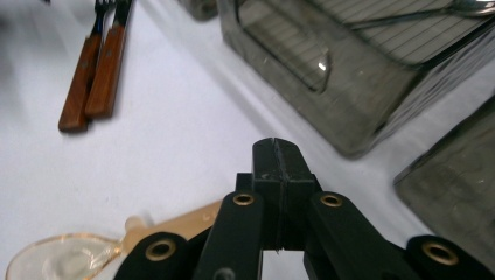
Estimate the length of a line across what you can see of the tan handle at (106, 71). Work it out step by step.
Physical span: about 1.6 cm
Edges: (97, 69), (118, 75)
Span in pixels = sqrt((118 - 97)^2 + (75 - 69)^2) = 22 px
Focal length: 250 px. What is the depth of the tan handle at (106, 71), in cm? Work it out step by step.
Depth = focal length * physical span / span in pixels = 250 * 1.6 / 22 = 18.2 cm
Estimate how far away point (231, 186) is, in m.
0.149
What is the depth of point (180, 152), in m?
0.164
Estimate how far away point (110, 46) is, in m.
0.210
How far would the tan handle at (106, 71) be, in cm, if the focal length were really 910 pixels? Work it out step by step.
Depth = focal length * physical span / span in pixels = 910 * 1.6 / 22 = 66.2 cm
